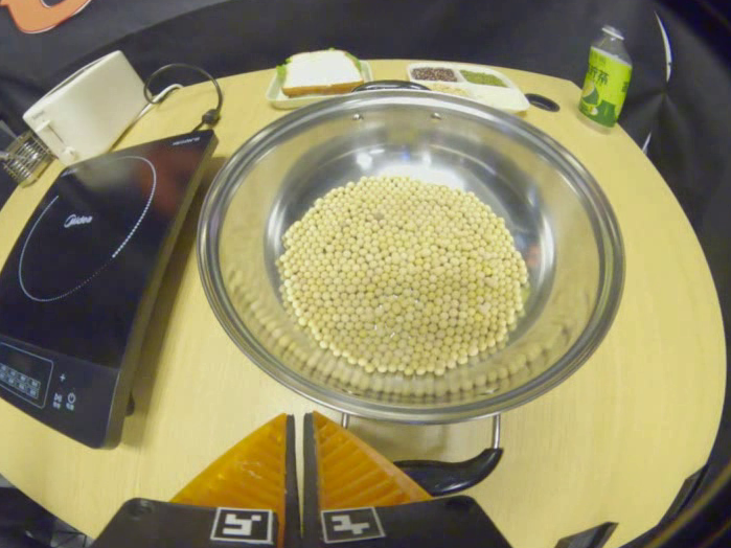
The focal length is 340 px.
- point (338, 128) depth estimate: 26.9 cm
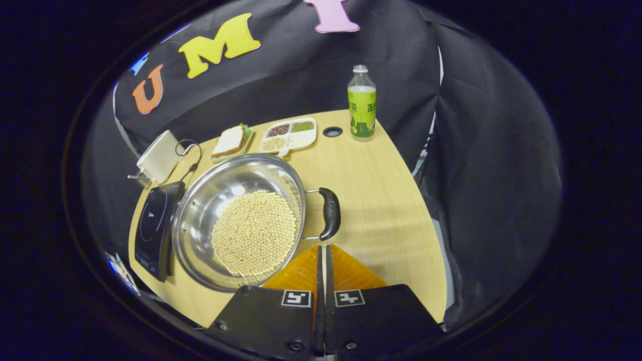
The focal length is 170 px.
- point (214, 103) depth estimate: 50.9 cm
